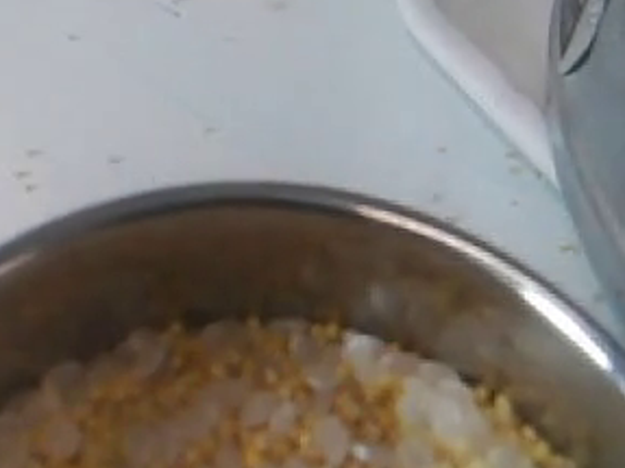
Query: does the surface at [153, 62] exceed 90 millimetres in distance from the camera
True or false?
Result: true
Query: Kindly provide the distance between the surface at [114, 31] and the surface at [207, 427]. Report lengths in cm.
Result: ~13.8 centimetres
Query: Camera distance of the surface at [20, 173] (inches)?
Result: ~7.6 inches
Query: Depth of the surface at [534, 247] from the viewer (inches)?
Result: ~7.5 inches
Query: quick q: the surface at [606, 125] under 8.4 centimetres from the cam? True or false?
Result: false
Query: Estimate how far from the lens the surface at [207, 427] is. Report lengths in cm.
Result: ~10.1 centimetres
